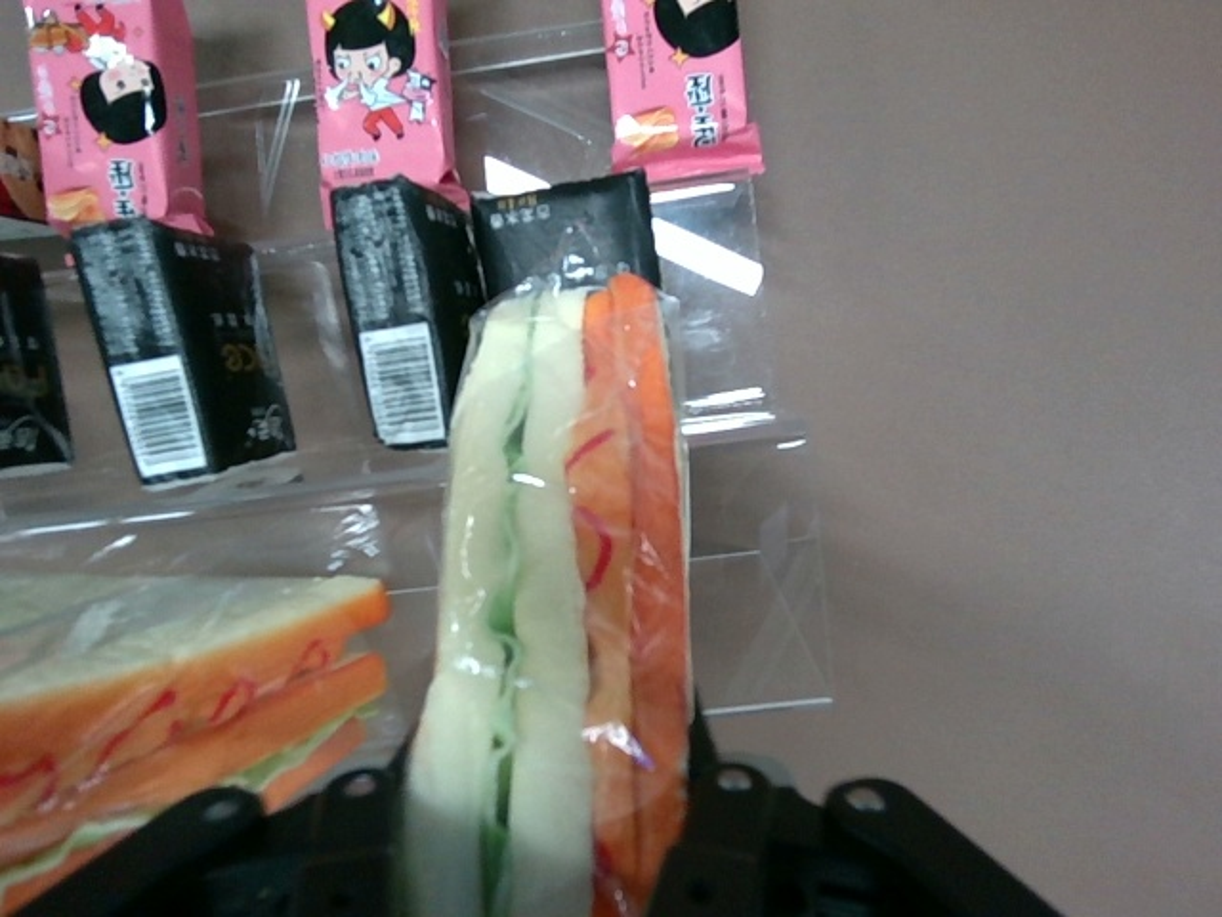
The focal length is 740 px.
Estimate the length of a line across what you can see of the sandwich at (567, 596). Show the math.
True size ~ 4.2 cm
Opposite edges: (440, 596), (686, 596)
Size in pixels = 686 - 440 = 246 px
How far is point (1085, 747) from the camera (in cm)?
35.2
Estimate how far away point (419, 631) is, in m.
0.35
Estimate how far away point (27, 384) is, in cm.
24.4
